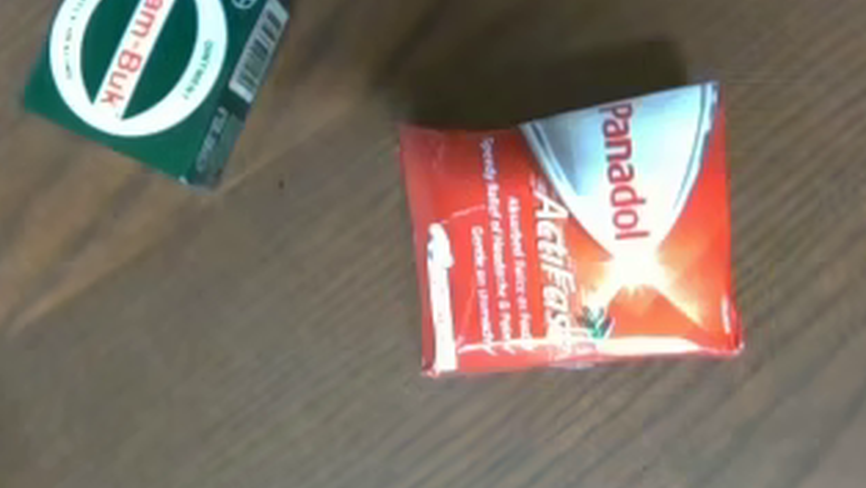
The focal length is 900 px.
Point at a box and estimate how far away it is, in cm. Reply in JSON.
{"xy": [166, 28], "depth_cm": 26.2}
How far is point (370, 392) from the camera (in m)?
0.27
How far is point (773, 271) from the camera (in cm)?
25.3
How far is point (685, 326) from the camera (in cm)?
22.7
